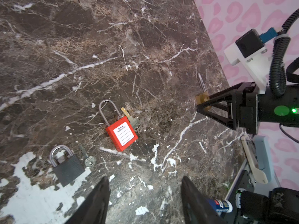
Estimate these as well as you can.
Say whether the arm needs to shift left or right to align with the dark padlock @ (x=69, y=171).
Left.

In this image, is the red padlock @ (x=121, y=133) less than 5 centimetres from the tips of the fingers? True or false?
False.

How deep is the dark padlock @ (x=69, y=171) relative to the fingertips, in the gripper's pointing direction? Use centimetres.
About 6.2 centimetres.

